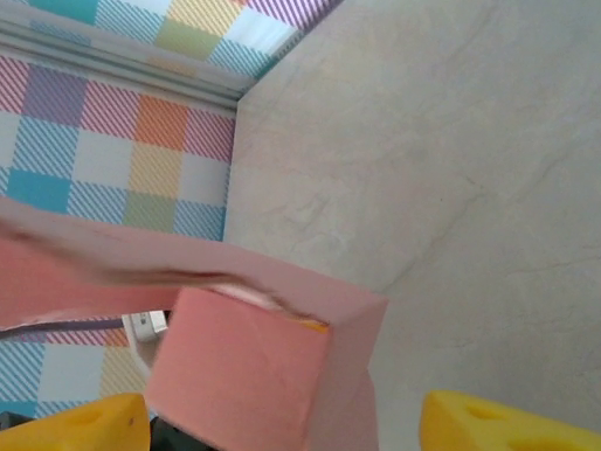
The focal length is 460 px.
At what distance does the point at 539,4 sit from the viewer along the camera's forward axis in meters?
0.31

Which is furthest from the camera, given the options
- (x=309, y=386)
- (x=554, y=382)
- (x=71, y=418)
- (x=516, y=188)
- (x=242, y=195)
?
(x=242, y=195)

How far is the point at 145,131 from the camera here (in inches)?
31.39

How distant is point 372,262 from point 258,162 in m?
0.33

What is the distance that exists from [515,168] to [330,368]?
9.54 inches

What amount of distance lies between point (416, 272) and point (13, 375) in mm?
622

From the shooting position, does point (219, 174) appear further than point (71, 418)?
Yes

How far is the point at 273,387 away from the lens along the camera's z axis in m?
0.11

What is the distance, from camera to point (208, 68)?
78.0 centimetres

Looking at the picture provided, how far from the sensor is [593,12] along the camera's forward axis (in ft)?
0.91

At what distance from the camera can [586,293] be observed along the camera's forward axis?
0.25 metres

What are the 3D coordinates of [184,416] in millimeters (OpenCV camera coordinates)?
(-29, 48, 113)

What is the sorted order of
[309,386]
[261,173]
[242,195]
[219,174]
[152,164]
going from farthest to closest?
1. [219,174]
2. [152,164]
3. [242,195]
4. [261,173]
5. [309,386]

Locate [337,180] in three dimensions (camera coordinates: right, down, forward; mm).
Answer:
(38, -47, 490)

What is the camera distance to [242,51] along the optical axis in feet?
2.37

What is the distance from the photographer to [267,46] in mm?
699

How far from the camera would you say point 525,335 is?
276mm

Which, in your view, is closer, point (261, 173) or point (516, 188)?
point (516, 188)

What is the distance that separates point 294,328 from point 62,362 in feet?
2.34

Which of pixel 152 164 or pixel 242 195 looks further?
pixel 152 164

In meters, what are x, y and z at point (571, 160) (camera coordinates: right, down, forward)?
(0.155, -0.037, 0.272)

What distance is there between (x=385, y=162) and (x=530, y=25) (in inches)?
6.02
